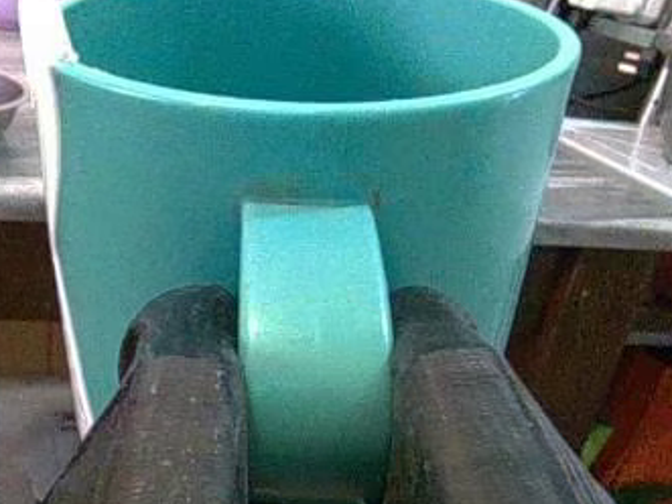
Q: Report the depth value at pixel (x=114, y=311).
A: 11.1cm
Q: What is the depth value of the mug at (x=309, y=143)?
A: 8.8cm
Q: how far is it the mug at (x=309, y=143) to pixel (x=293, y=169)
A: 0.4cm
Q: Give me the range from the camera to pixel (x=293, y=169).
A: 9.0cm
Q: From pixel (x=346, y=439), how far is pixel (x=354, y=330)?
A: 1.0cm
